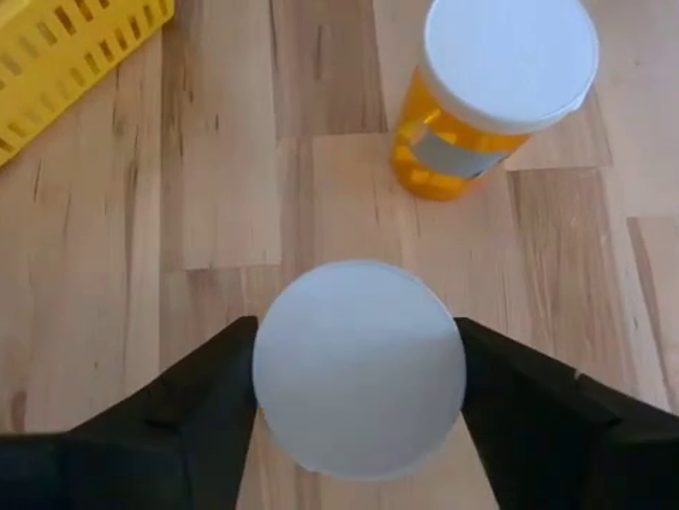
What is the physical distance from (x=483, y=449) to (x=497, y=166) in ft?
0.391

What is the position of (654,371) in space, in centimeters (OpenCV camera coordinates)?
(11.1, 4.1, 16.6)

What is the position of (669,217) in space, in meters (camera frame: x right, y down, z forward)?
(0.126, -0.014, 0.181)

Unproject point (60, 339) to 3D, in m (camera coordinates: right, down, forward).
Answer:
(-0.096, 0.029, 0.153)

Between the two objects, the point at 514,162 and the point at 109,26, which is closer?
the point at 109,26

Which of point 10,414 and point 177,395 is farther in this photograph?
point 10,414

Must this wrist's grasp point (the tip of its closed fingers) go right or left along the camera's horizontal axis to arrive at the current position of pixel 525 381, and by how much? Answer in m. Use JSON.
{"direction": "right", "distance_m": 0.024}

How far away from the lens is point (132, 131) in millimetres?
172

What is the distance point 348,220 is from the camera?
0.171 meters

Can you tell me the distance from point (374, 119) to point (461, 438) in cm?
12.0

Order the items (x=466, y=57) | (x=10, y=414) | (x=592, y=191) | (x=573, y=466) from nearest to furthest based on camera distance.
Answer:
(x=573, y=466) → (x=466, y=57) → (x=10, y=414) → (x=592, y=191)

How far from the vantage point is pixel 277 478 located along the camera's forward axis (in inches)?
5.85

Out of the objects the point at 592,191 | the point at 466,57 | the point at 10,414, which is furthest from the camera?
the point at 592,191

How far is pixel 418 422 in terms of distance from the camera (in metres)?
0.092

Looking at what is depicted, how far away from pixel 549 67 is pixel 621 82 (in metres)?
0.105

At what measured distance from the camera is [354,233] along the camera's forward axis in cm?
17.0

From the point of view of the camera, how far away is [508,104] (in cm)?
11.2

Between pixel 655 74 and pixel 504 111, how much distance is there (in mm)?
130

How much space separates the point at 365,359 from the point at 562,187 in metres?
0.127

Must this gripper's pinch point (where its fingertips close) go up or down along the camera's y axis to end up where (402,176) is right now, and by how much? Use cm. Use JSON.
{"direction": "up", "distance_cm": 4.8}

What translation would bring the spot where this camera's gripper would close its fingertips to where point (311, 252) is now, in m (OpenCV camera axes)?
(-0.016, -0.020, 0.058)

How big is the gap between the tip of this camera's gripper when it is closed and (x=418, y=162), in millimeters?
69

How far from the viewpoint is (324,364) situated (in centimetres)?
9.3

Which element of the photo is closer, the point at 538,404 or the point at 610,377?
the point at 538,404

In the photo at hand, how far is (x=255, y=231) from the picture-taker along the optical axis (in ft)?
0.549

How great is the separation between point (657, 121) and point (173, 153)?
7.58 inches

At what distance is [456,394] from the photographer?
93 mm
